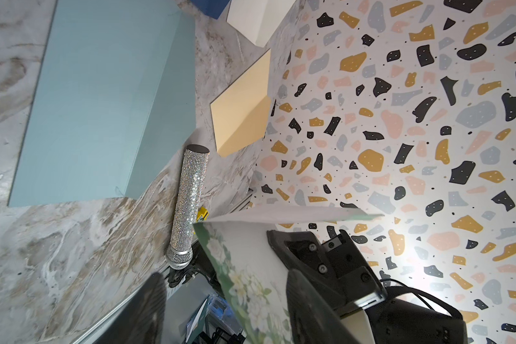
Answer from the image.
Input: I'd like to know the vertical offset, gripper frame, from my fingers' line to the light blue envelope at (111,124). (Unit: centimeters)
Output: 1.9cm up
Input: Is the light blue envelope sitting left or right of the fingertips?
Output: Left
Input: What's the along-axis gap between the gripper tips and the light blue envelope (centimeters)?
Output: About 15.2cm
